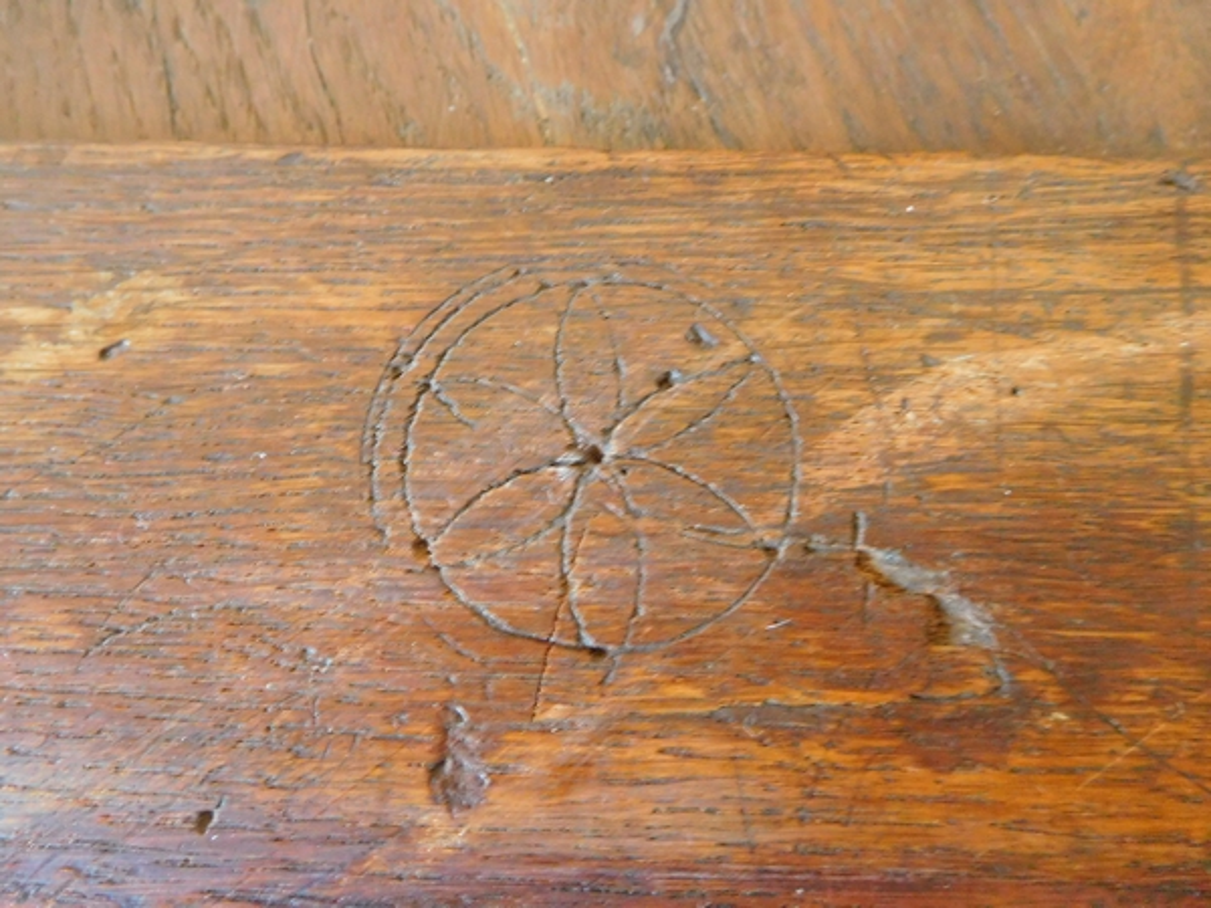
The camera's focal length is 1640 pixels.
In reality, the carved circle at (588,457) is 7 centimetres wide.
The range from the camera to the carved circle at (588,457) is 27 centimetres.
